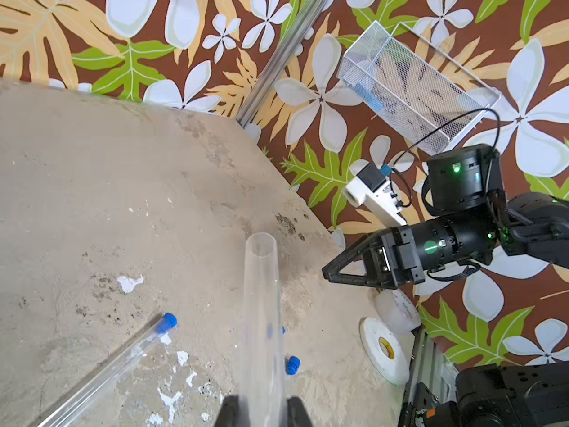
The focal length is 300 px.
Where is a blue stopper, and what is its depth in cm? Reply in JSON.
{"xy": [168, 321], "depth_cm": 32.5}
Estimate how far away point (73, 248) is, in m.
0.324
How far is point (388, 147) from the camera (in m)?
0.722
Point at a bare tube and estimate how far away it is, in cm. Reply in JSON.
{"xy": [261, 398], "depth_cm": 8.1}
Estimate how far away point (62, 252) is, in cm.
31.4
